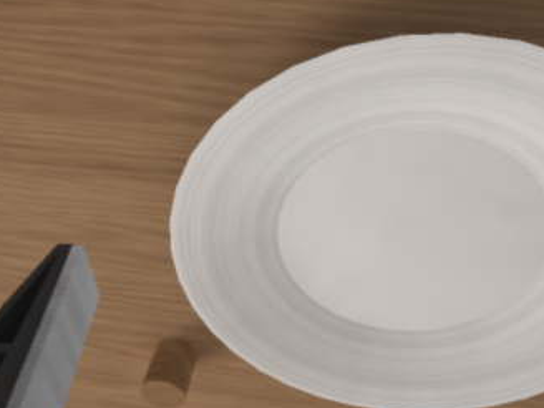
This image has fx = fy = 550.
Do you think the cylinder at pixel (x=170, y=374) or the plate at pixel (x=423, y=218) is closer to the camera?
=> Between the cylinder at pixel (x=170, y=374) and the plate at pixel (x=423, y=218), the lens is nearest to the plate.
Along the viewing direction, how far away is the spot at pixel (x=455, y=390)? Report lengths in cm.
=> The range from the camera to the spot at pixel (x=455, y=390) is 29.0 cm.
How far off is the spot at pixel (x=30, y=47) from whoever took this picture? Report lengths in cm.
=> The spot at pixel (x=30, y=47) sits 21.8 cm from the camera.
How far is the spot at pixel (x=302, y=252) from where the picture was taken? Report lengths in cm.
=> The distance from the camera to the spot at pixel (x=302, y=252) is 26.2 cm.
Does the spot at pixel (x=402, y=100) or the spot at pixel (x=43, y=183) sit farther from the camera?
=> Of the spot at pixel (x=402, y=100) and the spot at pixel (x=43, y=183), the camera is farther from the spot at pixel (x=43, y=183).
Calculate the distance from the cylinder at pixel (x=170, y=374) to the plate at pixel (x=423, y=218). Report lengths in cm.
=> Between the cylinder at pixel (x=170, y=374) and the plate at pixel (x=423, y=218), the distance is 16.4 cm.
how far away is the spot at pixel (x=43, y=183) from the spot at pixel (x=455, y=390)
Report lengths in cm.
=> The direct distance between the spot at pixel (x=455, y=390) and the spot at pixel (x=43, y=183) works out to 23.2 cm.
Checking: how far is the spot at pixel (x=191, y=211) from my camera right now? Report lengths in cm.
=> In camera coordinates, the spot at pixel (x=191, y=211) has a depth of 23.4 cm.
